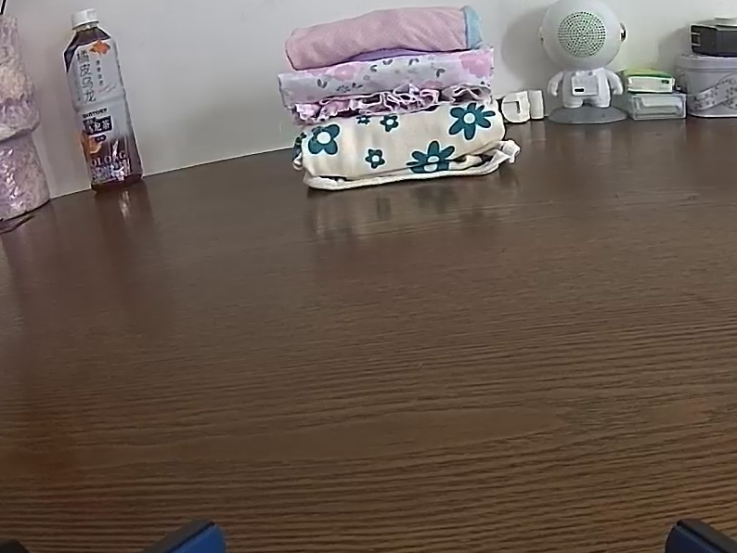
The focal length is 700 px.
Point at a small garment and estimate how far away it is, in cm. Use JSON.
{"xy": [419, 142], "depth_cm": 51.2}
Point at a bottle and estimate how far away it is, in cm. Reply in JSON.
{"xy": [94, 75], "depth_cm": 64.8}
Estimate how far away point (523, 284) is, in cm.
32.2
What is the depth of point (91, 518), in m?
0.202
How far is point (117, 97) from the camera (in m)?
0.678
